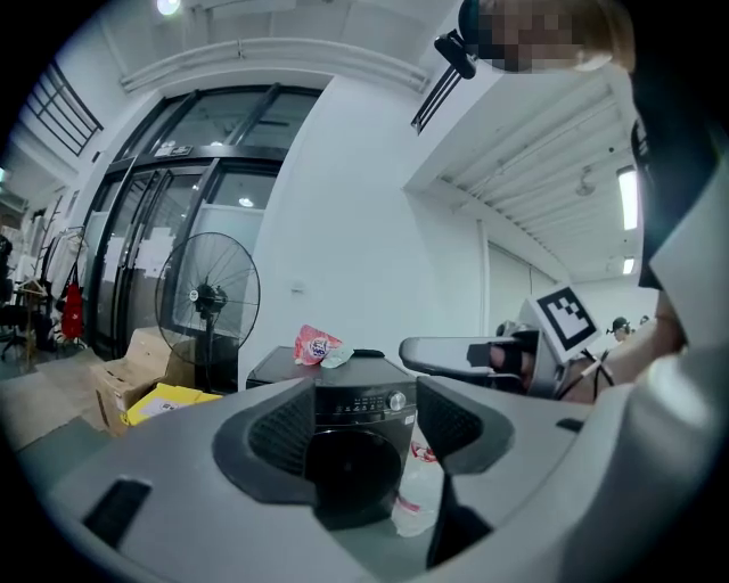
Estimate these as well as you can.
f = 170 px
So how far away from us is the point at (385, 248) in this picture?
148.3 centimetres
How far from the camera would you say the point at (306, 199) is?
131.2 centimetres
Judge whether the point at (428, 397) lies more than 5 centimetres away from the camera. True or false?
True
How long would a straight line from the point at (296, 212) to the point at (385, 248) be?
81.5 centimetres
